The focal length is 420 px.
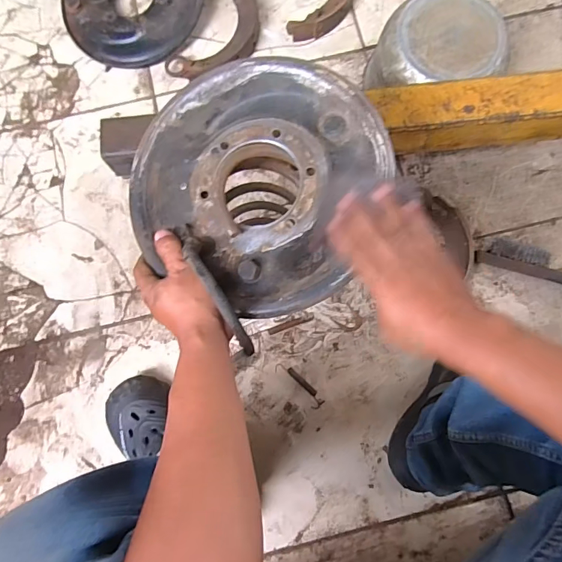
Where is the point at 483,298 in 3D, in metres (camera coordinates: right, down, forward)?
(0.344, 0.032, 0.705)

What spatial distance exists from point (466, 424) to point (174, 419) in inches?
13.59

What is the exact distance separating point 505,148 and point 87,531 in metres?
0.822

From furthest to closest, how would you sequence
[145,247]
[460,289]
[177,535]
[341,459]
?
[341,459] → [145,247] → [460,289] → [177,535]

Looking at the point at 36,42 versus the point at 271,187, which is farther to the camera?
the point at 36,42

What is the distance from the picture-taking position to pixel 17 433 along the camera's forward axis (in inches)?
26.91

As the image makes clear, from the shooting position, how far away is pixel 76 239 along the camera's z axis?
0.744 metres

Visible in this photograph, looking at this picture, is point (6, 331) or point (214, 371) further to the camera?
point (6, 331)

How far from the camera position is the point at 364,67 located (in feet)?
2.607

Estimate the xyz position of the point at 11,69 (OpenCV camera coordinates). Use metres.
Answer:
(-0.503, -0.392, 0.822)

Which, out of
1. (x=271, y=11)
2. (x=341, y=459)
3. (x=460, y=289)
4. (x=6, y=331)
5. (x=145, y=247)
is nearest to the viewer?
(x=460, y=289)

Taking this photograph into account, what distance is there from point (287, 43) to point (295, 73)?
42.1 cm

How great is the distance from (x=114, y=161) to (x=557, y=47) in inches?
32.19

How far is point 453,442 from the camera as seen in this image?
0.496 m

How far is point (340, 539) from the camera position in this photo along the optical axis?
62.9cm

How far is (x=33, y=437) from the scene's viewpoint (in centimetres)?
67.9

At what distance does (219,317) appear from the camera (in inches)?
15.34

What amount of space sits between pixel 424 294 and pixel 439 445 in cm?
27.9

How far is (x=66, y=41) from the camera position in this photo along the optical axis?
0.821 metres

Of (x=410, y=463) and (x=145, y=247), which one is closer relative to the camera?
(x=145, y=247)

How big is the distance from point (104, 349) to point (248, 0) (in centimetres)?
67.8

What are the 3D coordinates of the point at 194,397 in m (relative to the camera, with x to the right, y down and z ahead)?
(-0.067, 0.092, 0.329)

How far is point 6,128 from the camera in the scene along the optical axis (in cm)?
80.0
